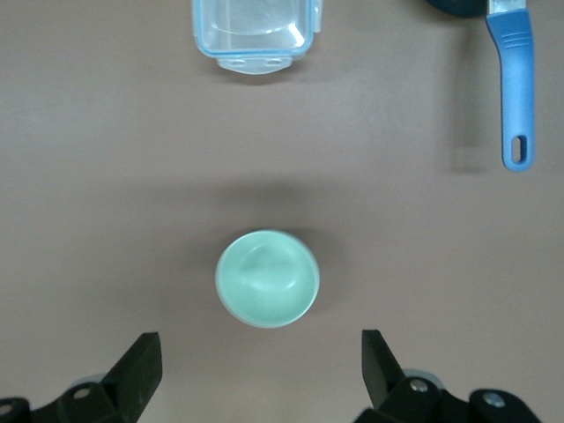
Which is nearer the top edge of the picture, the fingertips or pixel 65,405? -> the fingertips
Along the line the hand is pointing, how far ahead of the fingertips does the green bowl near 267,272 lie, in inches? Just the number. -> 12.9
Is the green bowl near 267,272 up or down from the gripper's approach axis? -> down
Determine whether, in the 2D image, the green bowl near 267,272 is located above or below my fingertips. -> above
